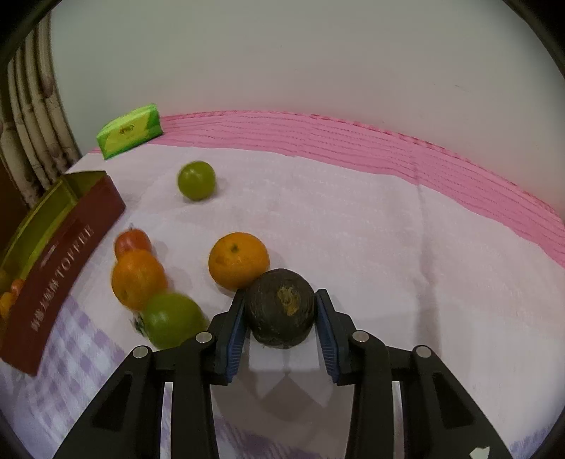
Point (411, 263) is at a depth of fourteen centimetres.
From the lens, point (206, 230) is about seventeen centimetres away.
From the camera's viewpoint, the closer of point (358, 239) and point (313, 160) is point (358, 239).
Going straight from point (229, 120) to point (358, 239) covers thirty-one centimetres.
